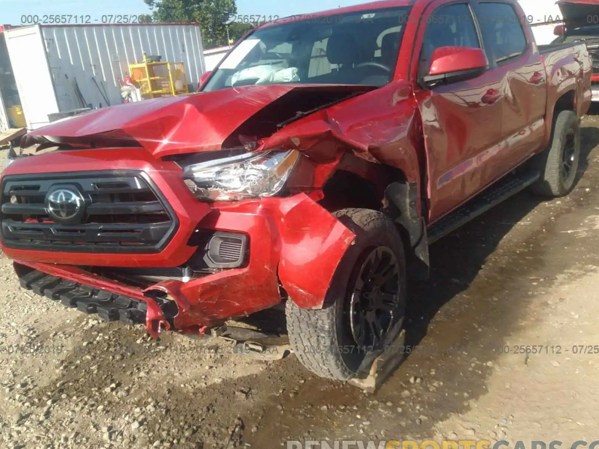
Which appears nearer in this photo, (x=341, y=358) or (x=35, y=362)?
(x=341, y=358)

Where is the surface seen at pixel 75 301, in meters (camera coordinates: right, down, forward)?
(-1.05, 0.36, 2.46)

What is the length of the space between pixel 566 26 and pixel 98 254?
9401 mm

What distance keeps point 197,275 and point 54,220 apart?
28.9 inches

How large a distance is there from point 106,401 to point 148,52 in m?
15.2

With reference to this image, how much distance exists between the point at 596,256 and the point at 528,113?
1.21 m

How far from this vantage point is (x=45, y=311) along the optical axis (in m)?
3.71

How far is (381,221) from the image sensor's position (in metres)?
2.49

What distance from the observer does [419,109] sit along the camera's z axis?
2809 millimetres

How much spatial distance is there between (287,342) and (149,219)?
0.96 m

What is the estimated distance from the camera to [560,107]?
5115 millimetres

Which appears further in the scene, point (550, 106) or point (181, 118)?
point (550, 106)

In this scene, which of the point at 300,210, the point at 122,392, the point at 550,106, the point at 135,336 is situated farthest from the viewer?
the point at 550,106

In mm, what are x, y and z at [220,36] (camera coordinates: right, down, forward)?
(-5439, -12997, 36029)

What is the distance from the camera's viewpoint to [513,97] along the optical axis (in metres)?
3.89

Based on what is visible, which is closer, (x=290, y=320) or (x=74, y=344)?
(x=290, y=320)

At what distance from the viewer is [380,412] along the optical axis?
252 centimetres

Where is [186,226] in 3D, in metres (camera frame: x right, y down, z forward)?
(-0.45, 0.01, 2.11)

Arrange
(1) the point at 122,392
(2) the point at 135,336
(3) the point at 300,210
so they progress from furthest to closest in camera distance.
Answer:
(2) the point at 135,336 > (1) the point at 122,392 > (3) the point at 300,210

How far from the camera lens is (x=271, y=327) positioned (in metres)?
3.00

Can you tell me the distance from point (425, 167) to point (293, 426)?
148 centimetres

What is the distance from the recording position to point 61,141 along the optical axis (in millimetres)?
2490

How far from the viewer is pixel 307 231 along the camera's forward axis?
209 centimetres
